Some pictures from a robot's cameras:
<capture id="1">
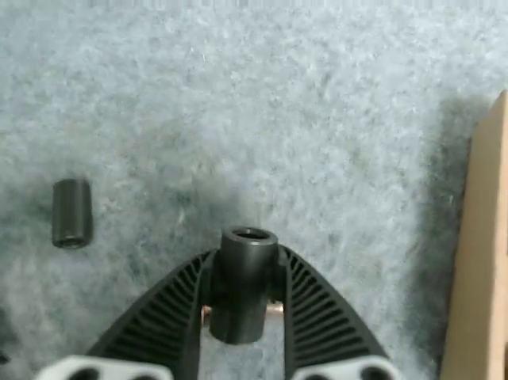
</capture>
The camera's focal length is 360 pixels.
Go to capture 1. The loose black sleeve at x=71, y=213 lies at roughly 178 millimeters from the camera.
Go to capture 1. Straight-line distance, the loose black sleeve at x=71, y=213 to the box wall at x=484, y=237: 192 millimeters.
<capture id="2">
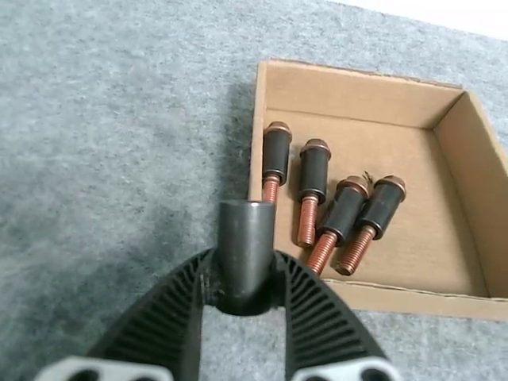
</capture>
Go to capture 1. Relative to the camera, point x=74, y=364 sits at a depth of 70 millimeters.
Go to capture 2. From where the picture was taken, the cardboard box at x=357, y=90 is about 255 millimeters away.
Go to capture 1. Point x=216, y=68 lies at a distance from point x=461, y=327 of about 202 millimeters.
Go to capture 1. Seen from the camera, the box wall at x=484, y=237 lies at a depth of 156 millimeters.
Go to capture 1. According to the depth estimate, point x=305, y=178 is 201 millimeters from the camera.
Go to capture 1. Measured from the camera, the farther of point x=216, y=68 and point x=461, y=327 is point x=216, y=68.
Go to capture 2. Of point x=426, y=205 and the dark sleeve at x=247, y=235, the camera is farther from point x=426, y=205.
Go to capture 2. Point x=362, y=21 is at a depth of 373 millimeters.
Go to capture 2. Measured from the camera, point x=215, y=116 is 256 millimeters away.
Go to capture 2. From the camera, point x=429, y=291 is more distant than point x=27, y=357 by 50 millimeters.
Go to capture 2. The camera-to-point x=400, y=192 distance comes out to 222 millimeters.
